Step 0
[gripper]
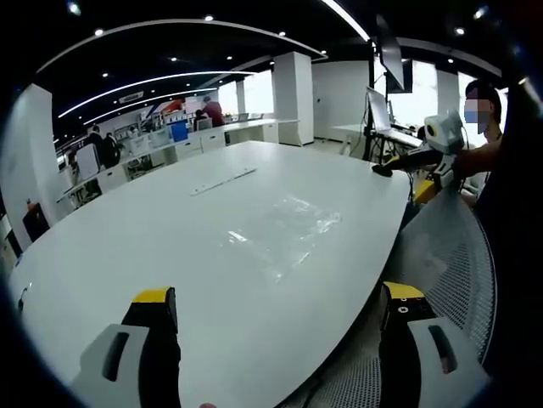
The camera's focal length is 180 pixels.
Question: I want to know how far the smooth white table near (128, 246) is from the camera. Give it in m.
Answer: 0.344 metres

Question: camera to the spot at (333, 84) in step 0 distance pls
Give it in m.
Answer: 4.119 metres

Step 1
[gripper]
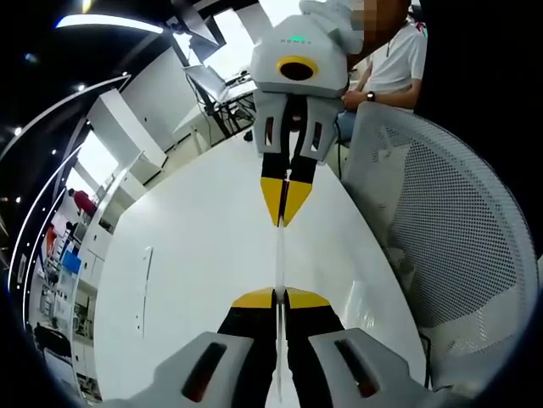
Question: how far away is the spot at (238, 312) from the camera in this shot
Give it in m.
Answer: 0.077 metres

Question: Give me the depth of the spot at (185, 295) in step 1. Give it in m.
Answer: 0.322 metres

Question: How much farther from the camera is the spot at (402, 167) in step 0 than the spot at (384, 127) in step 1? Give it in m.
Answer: 0.094 metres

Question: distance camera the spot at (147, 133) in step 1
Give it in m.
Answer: 3.435 metres

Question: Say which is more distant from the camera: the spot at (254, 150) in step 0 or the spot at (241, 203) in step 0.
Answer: the spot at (254, 150) in step 0

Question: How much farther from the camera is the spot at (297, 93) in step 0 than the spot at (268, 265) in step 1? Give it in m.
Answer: 3.626 metres

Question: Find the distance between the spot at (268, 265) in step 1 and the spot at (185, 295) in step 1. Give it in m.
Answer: 0.210 metres

